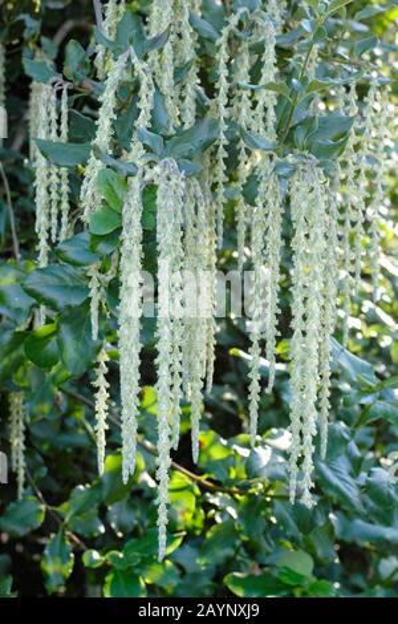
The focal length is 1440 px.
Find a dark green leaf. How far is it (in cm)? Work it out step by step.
Position in the image: (76, 339)
Edge pixels: (74, 308), (78, 375)
Span in pixels = sqrt((78 - 74)^2 + (375 - 308)^2) = 67 px
Actual span ≈ 4.5 cm
Distance = focal length * actual span / span in pixels = 1440 * 4.5 / 67 = 96.7 cm
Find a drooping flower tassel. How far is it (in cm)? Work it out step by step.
Position in the image: (165, 331)
Edge pixels: (161, 558), (169, 159)
Span in pixels = sqrt((169 - 161)^2 + (558 - 159)^2) = 399 px
Actual span ≈ 23.3 cm
Distance = focal length * actual span / span in pixels = 1440 * 23.3 / 399 = 84.1 cm
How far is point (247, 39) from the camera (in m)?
1.04
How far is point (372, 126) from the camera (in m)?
1.01
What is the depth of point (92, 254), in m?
0.94
